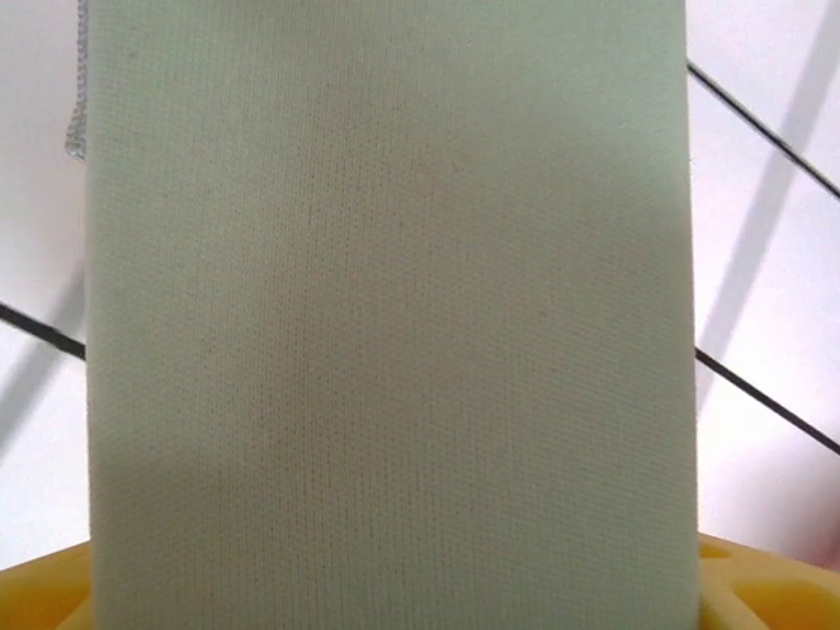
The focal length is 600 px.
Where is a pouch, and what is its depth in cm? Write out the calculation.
Position in the image: (392, 314)
Edges: (88, 328), (692, 328)
Size in pixels = 692 - 88 = 604 px
Physical size: about 6.7 cm
Distance = focal length * physical size / size in pixels = 600 * 6.7 / 604 = 6.7 cm
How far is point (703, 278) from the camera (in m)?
0.230
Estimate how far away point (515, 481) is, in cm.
6.5
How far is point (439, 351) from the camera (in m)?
0.065
